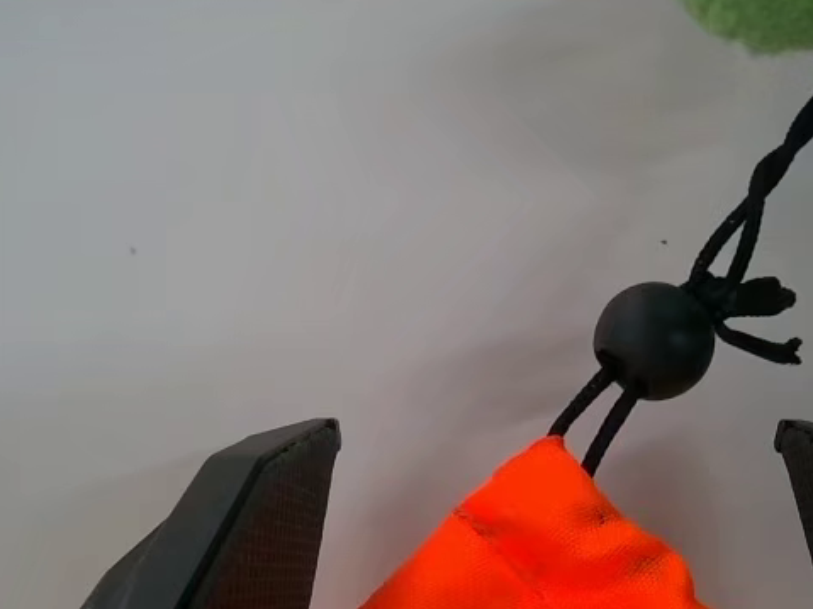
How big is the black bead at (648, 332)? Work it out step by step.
Actual size ≈ 1.8 cm
Endpoints: (614, 298), (697, 381)
Size in the image = √((697 − 614)² + (381 − 298)²) = 117 px
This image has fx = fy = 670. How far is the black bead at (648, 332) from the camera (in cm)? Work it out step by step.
Depth = focal length × actual size ÷ size in the image = 670 × 1.8 ÷ 117 = 10.3 cm
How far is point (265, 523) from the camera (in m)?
0.08
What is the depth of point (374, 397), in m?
0.12
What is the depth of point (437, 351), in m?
0.12
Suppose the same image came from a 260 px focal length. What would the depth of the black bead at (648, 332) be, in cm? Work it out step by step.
Depth = focal length × actual size ÷ size in the image = 260 × 1.8 ÷ 117 = 4.0 cm
